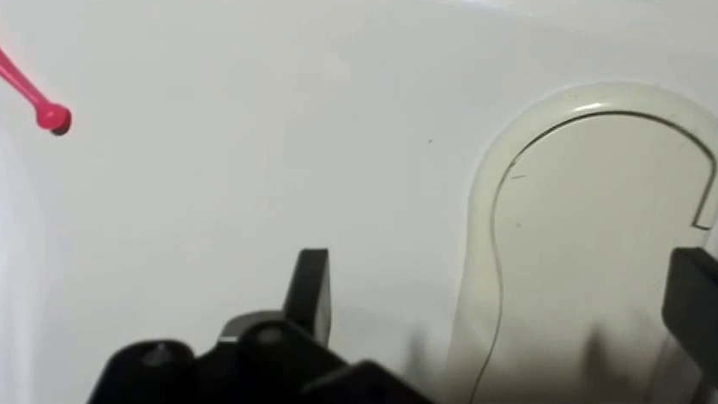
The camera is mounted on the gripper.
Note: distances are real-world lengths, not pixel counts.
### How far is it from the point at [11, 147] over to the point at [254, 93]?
roughly 17.9 cm

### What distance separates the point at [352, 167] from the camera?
roughly 39.8 cm

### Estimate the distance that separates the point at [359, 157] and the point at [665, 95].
roughly 18.3 cm

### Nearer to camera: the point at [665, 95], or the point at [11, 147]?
the point at [665, 95]

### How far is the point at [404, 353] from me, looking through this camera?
roughly 41.4 cm

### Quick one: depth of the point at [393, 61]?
roughly 38.1 cm

